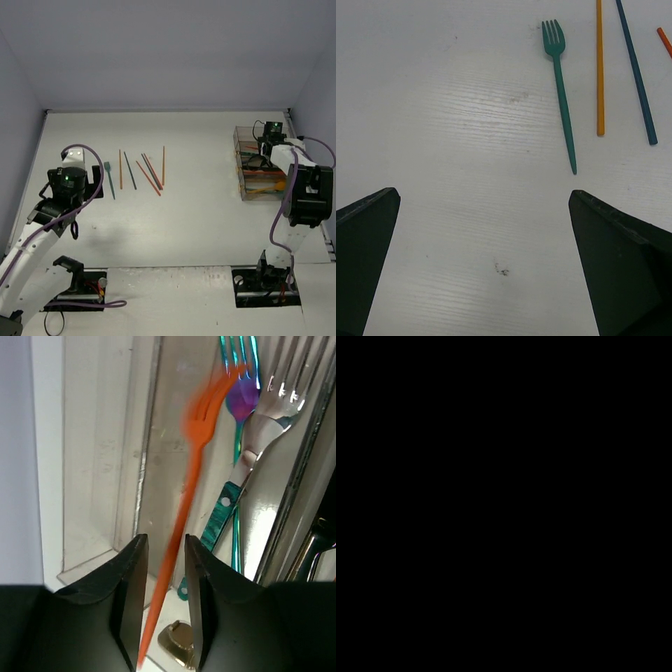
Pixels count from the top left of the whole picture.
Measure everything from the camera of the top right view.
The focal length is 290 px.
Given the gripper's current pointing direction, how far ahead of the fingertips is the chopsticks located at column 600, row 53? 21.5 centimeters.
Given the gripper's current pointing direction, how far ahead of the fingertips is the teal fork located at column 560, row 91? 18.0 centimeters.
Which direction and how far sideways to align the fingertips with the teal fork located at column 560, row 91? Right 7.7 centimeters.
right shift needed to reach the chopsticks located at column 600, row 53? Yes.
